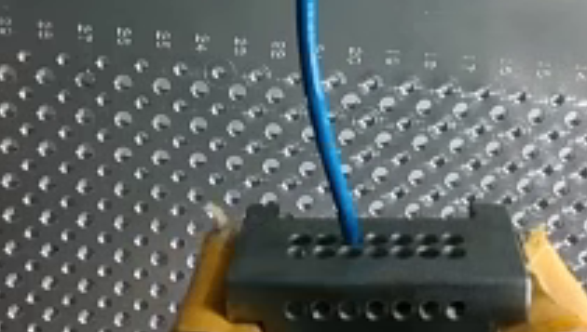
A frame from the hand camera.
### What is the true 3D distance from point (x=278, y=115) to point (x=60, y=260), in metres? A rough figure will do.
0.15 m.

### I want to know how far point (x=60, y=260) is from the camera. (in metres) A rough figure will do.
0.49 m.

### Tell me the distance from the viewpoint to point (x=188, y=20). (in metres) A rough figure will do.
0.44 m.

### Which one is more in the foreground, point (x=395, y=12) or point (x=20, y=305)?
Point (x=395, y=12).

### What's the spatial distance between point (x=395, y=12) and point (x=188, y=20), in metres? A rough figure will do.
0.11 m.

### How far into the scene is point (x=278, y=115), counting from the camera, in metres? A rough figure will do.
0.45 m.

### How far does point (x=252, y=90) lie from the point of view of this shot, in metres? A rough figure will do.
0.45 m.

